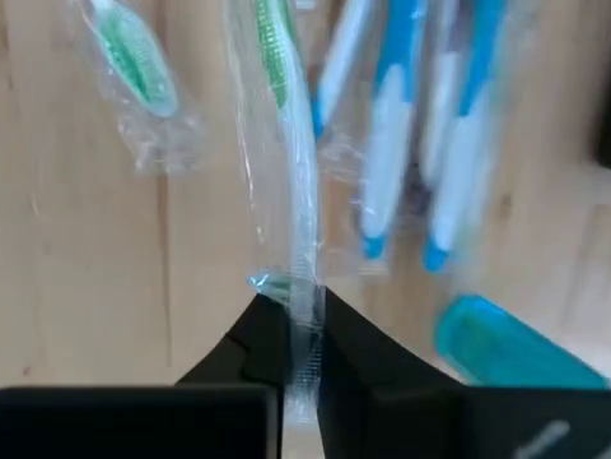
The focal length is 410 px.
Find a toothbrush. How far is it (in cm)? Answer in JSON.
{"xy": [124, 36], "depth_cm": 12.1}
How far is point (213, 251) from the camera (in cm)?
14.9
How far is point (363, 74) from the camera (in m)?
0.135
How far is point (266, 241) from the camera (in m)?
0.154
